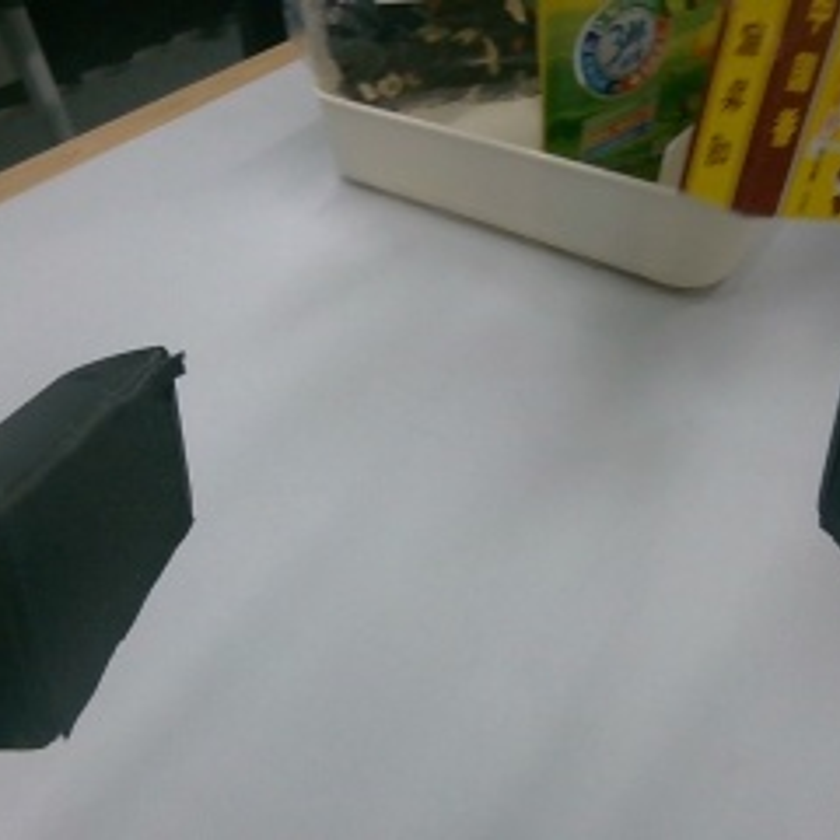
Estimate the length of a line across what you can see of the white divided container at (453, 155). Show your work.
Physical size ≈ 20.9 cm
Edges: (325, 99), (756, 245)
Size in the image = sqrt((756 - 325)^2 + (245 - 99)^2) = 455 px
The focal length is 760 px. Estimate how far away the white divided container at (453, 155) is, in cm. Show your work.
Depth = focal length * physical size / size in the image = 760 * 20.9 / 455 = 34.9 cm
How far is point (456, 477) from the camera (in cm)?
26.0
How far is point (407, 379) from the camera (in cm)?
29.6
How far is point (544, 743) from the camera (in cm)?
19.6
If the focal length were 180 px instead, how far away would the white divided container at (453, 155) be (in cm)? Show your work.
Depth = focal length * physical size / size in the image = 180 * 20.9 / 455 = 8.3 cm
